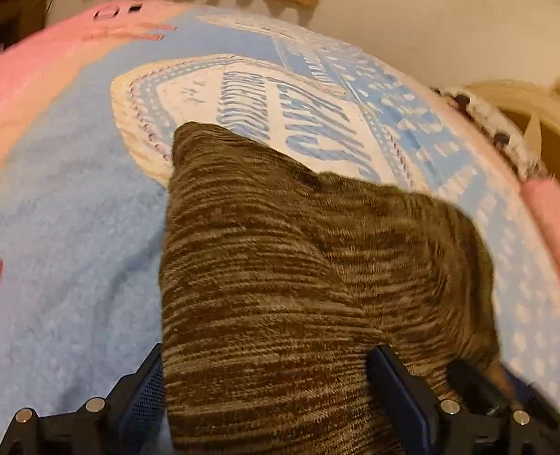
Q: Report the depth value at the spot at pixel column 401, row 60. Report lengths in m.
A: approximately 1.726 m
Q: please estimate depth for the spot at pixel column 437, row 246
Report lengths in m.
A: approximately 0.146 m
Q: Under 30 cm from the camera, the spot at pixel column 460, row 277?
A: yep
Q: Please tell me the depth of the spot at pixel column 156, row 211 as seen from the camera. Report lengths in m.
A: approximately 0.147 m
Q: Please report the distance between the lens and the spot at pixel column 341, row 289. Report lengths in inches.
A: approximately 4.0 in
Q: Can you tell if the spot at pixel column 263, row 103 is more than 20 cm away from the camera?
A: yep
